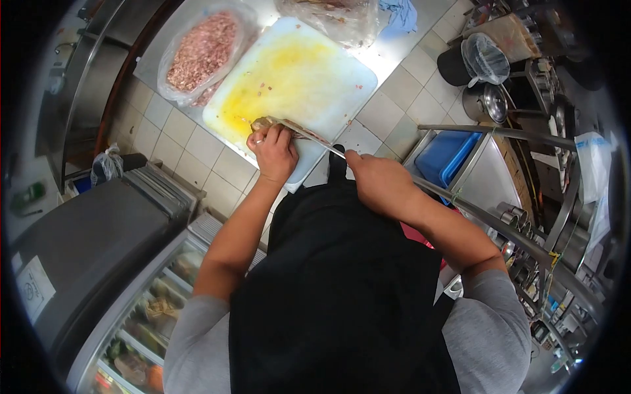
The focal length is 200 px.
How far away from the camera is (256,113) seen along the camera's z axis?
0.471 m

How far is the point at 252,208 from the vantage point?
16.56 inches

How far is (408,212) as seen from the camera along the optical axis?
1.003 feet

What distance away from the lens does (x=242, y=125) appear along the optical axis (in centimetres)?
47.8

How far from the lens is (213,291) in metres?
0.255

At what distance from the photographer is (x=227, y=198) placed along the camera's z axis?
4.840 feet

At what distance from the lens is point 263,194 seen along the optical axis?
17.74 inches

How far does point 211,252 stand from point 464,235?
0.462 metres

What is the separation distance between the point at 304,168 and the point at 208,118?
300 mm

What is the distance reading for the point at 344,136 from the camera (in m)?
1.314

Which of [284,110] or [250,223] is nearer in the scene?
[250,223]

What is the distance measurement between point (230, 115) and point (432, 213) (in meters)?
0.511

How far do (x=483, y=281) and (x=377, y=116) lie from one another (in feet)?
4.220

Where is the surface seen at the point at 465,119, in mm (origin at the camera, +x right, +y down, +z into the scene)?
(1244, -646, 1241)

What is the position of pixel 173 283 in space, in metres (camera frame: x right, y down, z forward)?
(-0.698, 0.422, 0.747)

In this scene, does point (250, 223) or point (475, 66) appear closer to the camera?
point (250, 223)

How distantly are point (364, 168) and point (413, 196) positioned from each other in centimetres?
9.4

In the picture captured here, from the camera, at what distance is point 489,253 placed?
0.813 feet

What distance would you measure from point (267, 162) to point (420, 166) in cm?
109.5

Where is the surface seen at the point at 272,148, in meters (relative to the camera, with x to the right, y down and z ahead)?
(-0.094, -0.107, 0.425)
